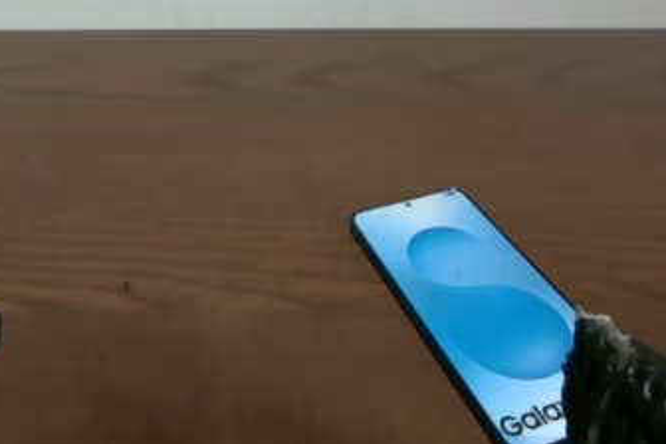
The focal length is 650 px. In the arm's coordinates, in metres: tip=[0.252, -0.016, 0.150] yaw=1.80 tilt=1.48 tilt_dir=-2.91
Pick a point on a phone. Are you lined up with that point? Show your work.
Phone: pixel (472, 310)
Spot straight below the gripper: below the image
Gap right in the image ~ 0.095 m
Gap up in the image ~ 0.156 m
Image right, in the arm's axes = (cos(yaw), sin(yaw)) = (cos(1.80), sin(1.80)) = (-0.227, 0.974)
Image up, in the arm's axes = (-sin(yaw), cos(yaw)) = (-0.974, -0.227)
Move = gap right * image right + gap up * image up = 0.095 * (-0.227, 0.974) + 0.156 * (-0.974, -0.227) = (-0.174, 0.057) m
New position = tip + move = (0.252, -0.016) + (-0.174, 0.057) = (0.078, 0.041) m
Distance to move = sqrt((-0.174)**2 + 0.057**2) = 0.183 m
Lined up (within 0.02 m)? 0.183 >= 0.02, so no
